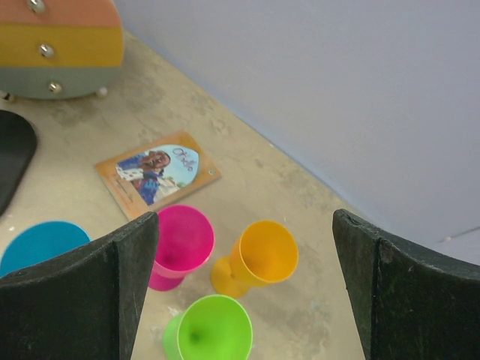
**Question:** For the gripper to distance itself from the pink plastic goblet, does it need to move left or right?
**Answer:** Right

**Question:** Relative to the book, is the pink plastic goblet up or down in the image?
**Answer:** Down

**Question:** Does the book have to be shifted right or left in the frame to come in line with the gripper?
**Answer:** Right

**Question:** Would a 8 in forward shift leave the gripper's fingertips beyond the book? (Y/N)
**Answer:** N

**Question:** Would the fingertips stop short of the pink plastic goblet with the gripper advancing 10 in? (Y/N)
**Answer:** N

